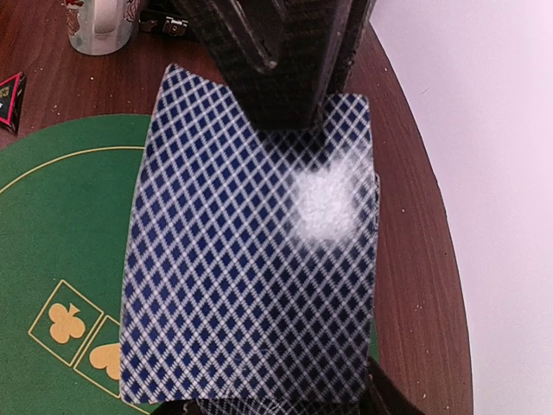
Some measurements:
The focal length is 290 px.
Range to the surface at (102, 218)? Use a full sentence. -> The distance from the camera to the surface at (102, 218) is 0.210 m.
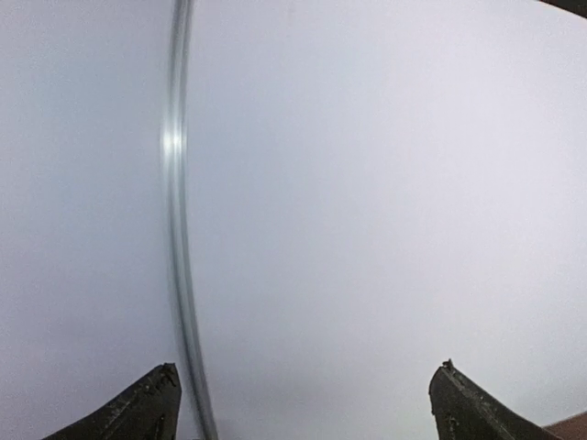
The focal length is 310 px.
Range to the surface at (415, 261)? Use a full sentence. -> The distance from the camera to the surface at (415, 261) is 0.466 m.
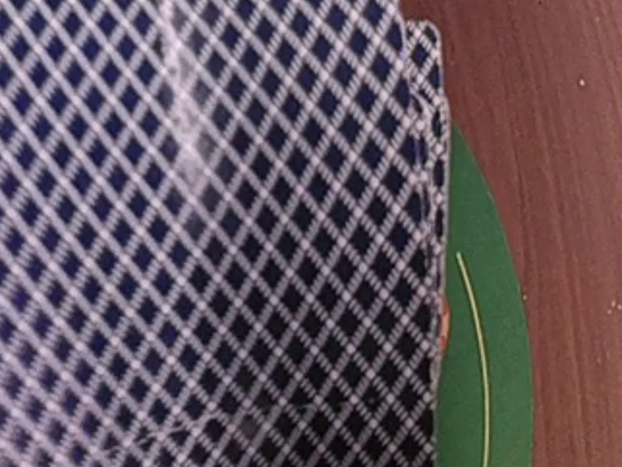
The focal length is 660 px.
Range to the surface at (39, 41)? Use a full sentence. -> The distance from the camera to the surface at (39, 41) is 0.060 m.
